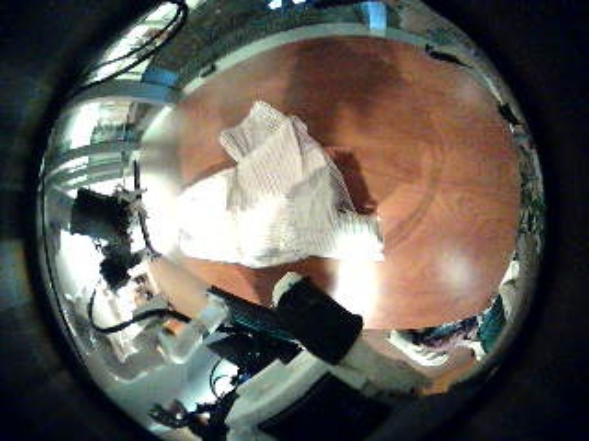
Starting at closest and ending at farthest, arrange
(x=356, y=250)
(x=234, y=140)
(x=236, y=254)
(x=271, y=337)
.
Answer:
(x=356, y=250), (x=234, y=140), (x=236, y=254), (x=271, y=337)

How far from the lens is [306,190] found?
0.163m

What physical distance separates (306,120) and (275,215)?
0.527 feet

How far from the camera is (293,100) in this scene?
0.615ft

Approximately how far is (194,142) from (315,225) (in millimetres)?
369

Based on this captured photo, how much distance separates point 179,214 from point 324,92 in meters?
0.445

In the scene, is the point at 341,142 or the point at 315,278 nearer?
the point at 341,142

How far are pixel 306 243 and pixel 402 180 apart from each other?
0.165m

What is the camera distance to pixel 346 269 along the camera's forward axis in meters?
0.220

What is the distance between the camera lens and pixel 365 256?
13.3cm

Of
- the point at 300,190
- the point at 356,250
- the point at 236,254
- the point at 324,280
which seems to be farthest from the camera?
the point at 236,254

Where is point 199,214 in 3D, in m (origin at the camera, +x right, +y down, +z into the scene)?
(-0.219, -0.007, 0.300)

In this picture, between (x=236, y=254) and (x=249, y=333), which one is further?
(x=249, y=333)

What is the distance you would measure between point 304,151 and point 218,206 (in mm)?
212

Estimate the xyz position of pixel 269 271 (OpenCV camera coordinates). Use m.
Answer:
(-0.043, 0.115, 0.282)

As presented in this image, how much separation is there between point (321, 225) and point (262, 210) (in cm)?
11.1

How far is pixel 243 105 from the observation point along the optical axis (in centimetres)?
21.9

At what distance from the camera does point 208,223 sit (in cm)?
29.4

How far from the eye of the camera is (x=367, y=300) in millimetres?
218

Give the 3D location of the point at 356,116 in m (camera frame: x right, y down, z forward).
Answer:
(0.097, -0.148, 0.163)

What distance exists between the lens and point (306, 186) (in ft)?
0.536

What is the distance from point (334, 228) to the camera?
14.1 centimetres

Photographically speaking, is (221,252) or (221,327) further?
(221,327)
